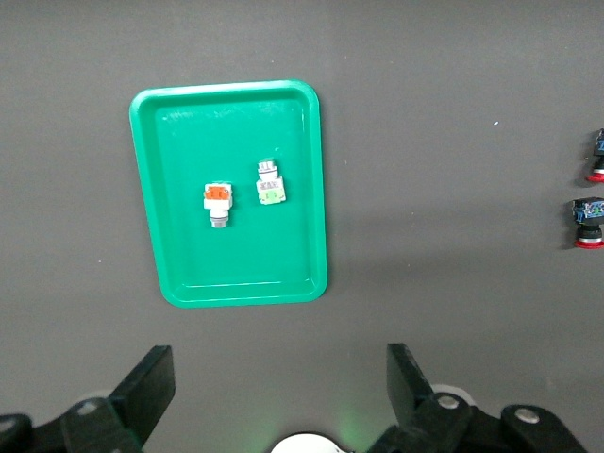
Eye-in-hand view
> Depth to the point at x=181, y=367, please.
It's roughly 64.7cm from the lens.
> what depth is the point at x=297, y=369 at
Roughly 64.8cm.
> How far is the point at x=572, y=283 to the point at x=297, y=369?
About 48.7cm apart.
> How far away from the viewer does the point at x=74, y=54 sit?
That's 50.7cm.
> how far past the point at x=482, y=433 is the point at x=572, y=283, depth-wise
50.4cm.
